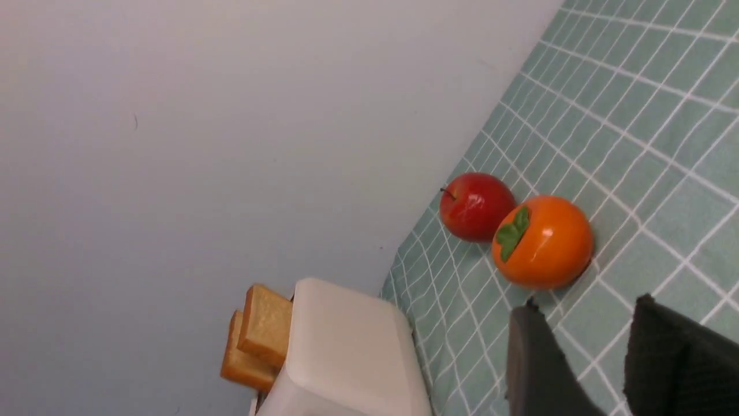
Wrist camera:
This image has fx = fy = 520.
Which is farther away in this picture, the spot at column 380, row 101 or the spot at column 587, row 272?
The spot at column 380, row 101 sits farther back.

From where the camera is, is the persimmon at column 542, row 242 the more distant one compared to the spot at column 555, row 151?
No.

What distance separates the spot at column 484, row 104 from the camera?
I'd say 781 millimeters.

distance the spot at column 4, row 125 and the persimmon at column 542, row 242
It comes to 771 millimeters.

